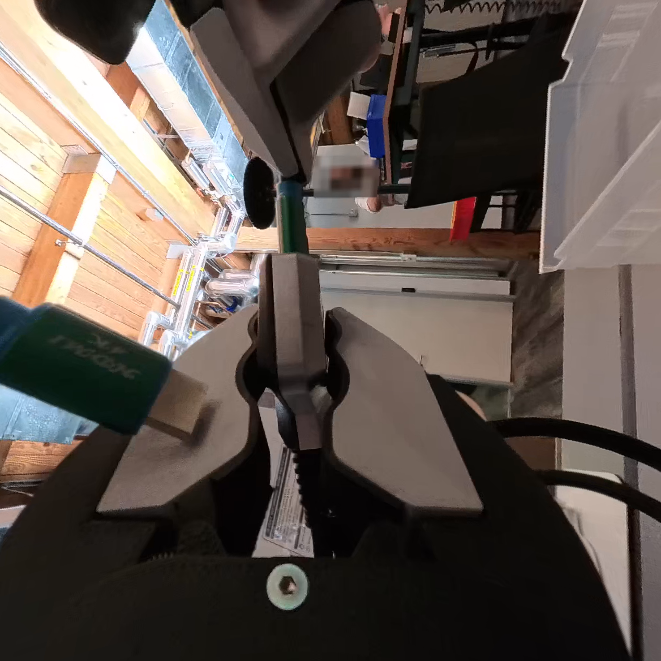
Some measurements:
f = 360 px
how far away is the switch at 290,338 from the camera in this shot
Roughly is fine. Answer: 0.1 meters
So how far away from us is pixel 498,26 in this picture? Roughly is fine. Answer: 2.6 meters
Give me the depth of pixel 75,158. Roughly is fine. Answer: 2.4 meters
Give me the range from the camera to pixel 466,379. Roughly is fine. Answer: 4.0 meters
Tell me the distance from the viewpoint to pixel 106,220. Roughly is fine. Answer: 2.8 meters
Which one's further back, pixel 99,511 or pixel 462,408? Answer: pixel 462,408
How distant is pixel 99,511 from pixel 498,26? Roughly is fine. Answer: 3.4 meters
